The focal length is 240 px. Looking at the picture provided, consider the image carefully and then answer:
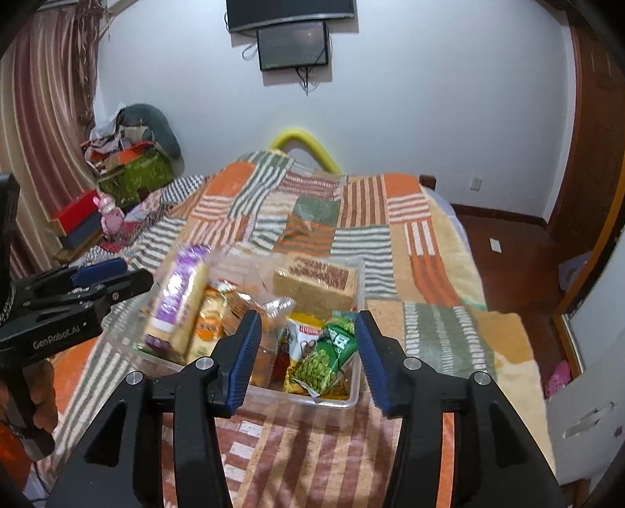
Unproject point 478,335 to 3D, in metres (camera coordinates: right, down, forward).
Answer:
(0.184, 0.088, 0.213)

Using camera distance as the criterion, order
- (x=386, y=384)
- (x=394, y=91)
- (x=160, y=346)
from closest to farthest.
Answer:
(x=386, y=384), (x=160, y=346), (x=394, y=91)

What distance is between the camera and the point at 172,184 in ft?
3.279

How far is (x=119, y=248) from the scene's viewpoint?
759mm

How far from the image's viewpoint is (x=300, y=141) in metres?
1.419

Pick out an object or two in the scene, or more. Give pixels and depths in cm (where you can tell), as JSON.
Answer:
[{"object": "green pea packet", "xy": [327, 359], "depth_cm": 15.3}, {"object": "clear plastic tub", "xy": [352, 395]}, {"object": "dark screen", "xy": [294, 44]}, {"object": "purple-label packet", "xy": [175, 297], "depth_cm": 19.8}, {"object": "patchwork blanket", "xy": [364, 217], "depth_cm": 57.0}, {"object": "pink toy", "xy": [110, 217], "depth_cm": 81.8}]

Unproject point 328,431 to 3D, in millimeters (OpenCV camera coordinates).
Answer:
(15, 154, 172)

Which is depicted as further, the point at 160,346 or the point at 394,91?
the point at 394,91

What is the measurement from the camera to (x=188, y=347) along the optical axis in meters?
0.190

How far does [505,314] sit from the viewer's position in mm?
262

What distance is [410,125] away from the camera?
126.1 cm

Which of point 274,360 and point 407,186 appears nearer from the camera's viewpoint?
point 274,360

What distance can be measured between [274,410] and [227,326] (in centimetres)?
8.2

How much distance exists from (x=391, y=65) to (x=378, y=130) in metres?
0.436

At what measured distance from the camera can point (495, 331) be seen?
23.3 cm

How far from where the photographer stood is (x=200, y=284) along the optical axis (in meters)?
0.217

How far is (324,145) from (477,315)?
4.622ft

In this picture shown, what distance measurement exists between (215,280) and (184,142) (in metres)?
1.698
